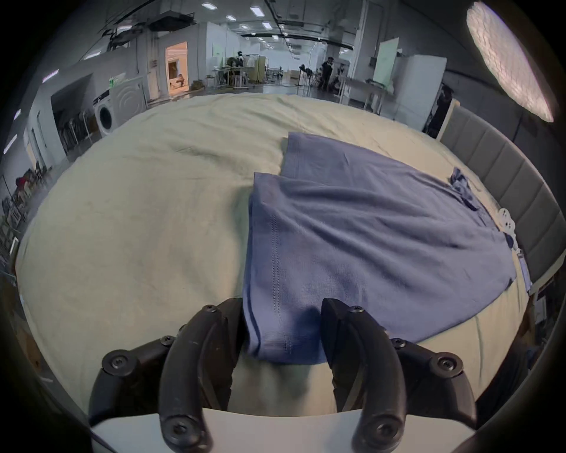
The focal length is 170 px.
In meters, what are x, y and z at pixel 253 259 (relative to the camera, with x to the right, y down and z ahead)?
(-0.025, 0.027, 0.137)

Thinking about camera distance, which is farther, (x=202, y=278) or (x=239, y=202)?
(x=239, y=202)

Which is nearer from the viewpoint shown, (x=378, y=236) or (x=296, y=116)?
(x=378, y=236)

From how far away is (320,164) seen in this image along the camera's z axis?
0.715 feet

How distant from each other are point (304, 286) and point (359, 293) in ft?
0.168

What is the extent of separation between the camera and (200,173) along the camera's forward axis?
190mm

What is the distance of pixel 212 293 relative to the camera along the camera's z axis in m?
0.107

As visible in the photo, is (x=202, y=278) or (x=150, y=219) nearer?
(x=202, y=278)

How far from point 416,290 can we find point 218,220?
0.713 feet

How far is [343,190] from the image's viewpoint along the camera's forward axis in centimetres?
19.4

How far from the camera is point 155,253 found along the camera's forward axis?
0.392 ft

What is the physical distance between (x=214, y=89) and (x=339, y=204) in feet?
20.264

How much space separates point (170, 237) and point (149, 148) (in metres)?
0.260

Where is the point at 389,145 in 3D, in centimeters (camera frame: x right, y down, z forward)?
(27.9, -21.6, 35.1)

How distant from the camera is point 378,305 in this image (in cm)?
12.7

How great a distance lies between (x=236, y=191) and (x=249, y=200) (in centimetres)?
1.9

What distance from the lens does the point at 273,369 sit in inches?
3.41

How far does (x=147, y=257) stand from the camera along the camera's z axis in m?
0.117

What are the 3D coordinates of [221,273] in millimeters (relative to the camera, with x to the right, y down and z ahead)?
(-46, 35, 117)

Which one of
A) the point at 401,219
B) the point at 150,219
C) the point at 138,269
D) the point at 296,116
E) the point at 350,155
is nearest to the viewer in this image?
the point at 138,269

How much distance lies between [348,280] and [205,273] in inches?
4.73

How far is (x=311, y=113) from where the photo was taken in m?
0.424

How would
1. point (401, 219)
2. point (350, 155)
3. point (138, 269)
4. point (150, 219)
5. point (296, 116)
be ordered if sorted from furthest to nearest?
1. point (296, 116)
2. point (350, 155)
3. point (401, 219)
4. point (150, 219)
5. point (138, 269)
